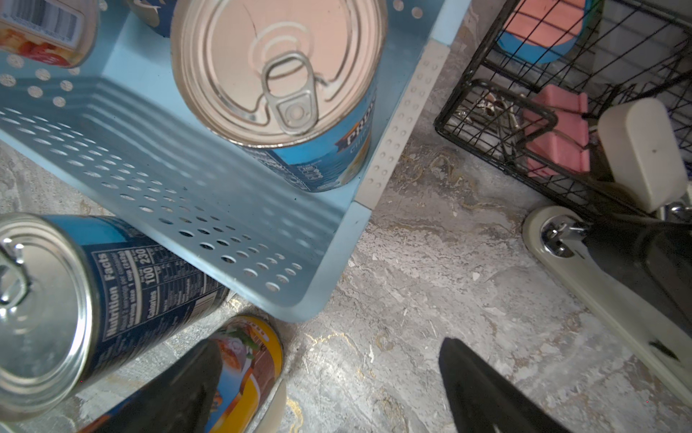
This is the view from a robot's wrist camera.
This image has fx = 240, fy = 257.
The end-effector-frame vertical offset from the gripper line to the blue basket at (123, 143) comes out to 41 mm up.
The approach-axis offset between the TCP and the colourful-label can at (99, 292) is 17 mm.
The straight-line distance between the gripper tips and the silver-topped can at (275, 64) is 109 mm.
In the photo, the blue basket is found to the left of the gripper.
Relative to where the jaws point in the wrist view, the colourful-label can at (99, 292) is 11 mm up.
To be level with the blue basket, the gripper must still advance 168 mm.
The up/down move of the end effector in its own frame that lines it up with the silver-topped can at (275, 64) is 95 mm up.
